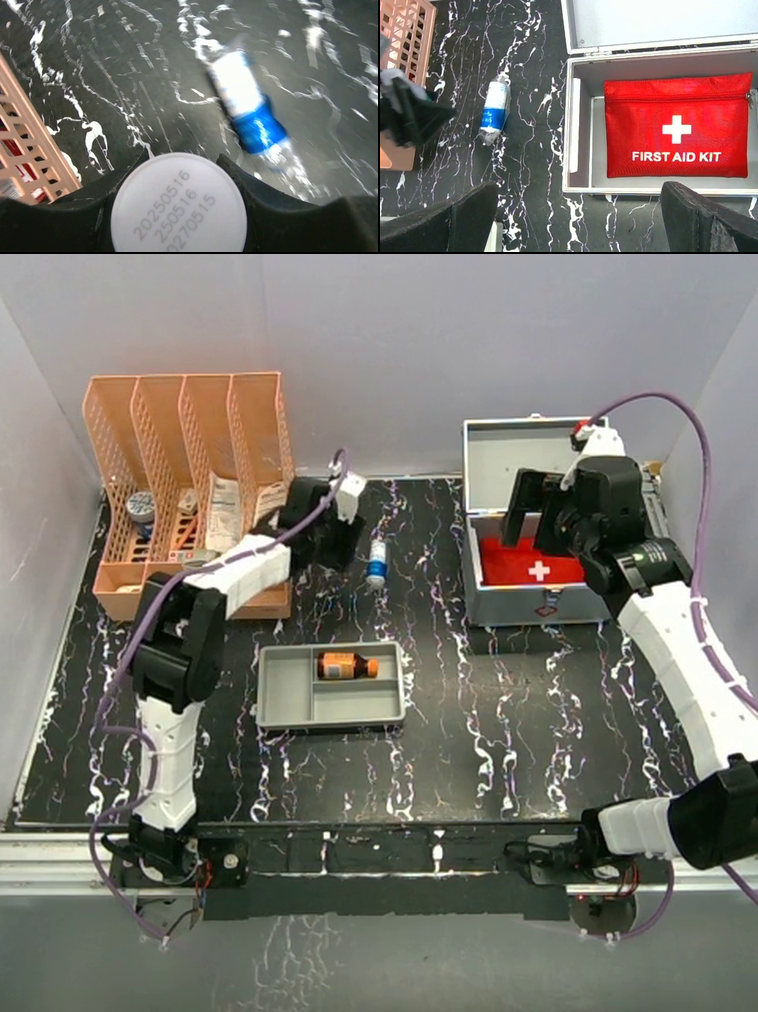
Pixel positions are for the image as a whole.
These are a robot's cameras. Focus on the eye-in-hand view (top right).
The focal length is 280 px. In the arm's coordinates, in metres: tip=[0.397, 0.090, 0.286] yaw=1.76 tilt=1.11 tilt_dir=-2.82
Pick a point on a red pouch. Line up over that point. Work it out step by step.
Red pouch: pixel (676, 126)
Where the gripper would land: (627, 203)
Offset right in the image: about 0.071 m
Offset up in the image: about 0.098 m
Image right, in the arm's axes = (cos(yaw), sin(yaw)) = (cos(1.76), sin(1.76)) = (-0.188, 0.982)
Image up, in the arm's axes = (-sin(yaw), cos(yaw)) = (-0.982, -0.188)
Move = offset right * image right + offset up * image up = 0.071 * (-0.188, 0.982) + 0.098 * (-0.982, -0.188) = (-0.110, 0.051) m
Goal = tip + move = (0.397, 0.090) + (-0.110, 0.051) = (0.287, 0.141) m
Length of the move = sqrt((-0.110)^2 + 0.051^2) = 0.121 m
Lined up to begin with (within 0.02 m)? 0.121 >= 0.02, so no
